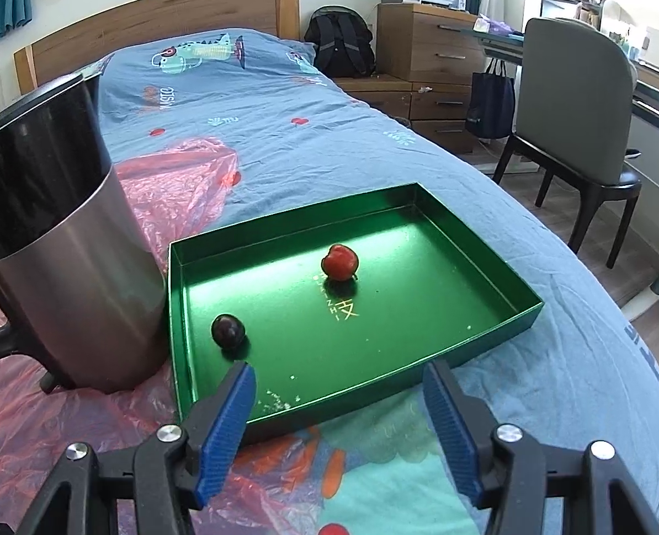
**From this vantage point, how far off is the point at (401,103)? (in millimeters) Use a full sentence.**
Measured from the camera, the point at (401,103) is 1531 millimeters away.

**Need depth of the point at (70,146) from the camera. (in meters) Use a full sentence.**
The point at (70,146) has a depth from the camera of 0.150 meters.

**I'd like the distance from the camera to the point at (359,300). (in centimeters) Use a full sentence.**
The distance between the lens and the point at (359,300) is 30.5 centimeters.

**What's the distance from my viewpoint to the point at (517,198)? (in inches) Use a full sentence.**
Along the camera's viewing axis, the point at (517,198) is 56.2 inches out.

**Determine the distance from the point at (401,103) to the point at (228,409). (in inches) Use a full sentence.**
The direct distance between the point at (401,103) and the point at (228,409) works out to 67.9 inches.

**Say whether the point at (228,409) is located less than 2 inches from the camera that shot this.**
Nope.

